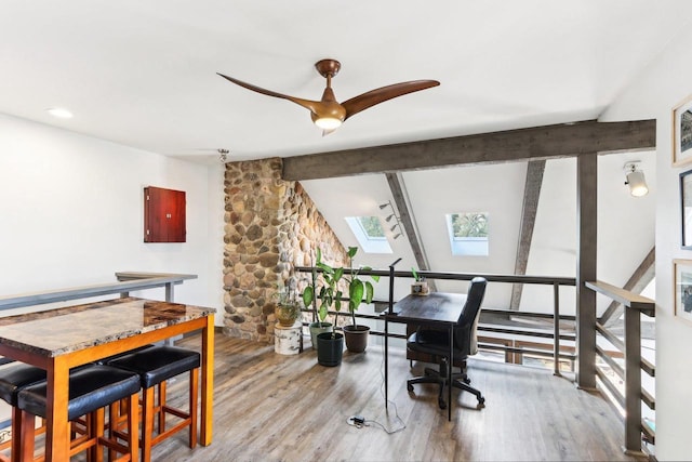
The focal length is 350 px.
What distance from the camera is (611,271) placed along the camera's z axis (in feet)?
15.7

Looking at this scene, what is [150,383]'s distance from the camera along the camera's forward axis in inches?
75.7

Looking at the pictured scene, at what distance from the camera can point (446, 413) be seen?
266 cm

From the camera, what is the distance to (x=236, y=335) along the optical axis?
461 centimetres

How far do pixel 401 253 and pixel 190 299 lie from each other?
3342 millimetres

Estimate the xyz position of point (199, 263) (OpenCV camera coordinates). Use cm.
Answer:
(-200, 44, 475)

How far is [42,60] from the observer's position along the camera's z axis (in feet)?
6.66

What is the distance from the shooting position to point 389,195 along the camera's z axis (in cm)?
491

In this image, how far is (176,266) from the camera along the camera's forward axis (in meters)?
4.44

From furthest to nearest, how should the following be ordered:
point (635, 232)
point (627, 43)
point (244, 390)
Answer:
1. point (635, 232)
2. point (244, 390)
3. point (627, 43)

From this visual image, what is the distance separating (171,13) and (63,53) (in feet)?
2.83

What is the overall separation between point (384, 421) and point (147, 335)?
1.72 metres

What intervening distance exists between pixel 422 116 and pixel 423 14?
1.38 meters

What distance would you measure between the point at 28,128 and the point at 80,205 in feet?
2.53

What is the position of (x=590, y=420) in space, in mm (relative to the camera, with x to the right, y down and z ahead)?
(1784, 1378, 2535)

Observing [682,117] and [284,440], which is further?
[284,440]

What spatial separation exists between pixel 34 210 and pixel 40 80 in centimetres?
139

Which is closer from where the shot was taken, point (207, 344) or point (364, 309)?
point (207, 344)

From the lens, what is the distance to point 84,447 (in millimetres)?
1877

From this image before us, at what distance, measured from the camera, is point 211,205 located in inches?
193

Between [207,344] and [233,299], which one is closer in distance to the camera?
[207,344]

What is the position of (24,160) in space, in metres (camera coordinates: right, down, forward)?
(-2.81, -0.61, 3.04)

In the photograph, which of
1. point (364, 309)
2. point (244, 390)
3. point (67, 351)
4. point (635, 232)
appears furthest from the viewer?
point (364, 309)
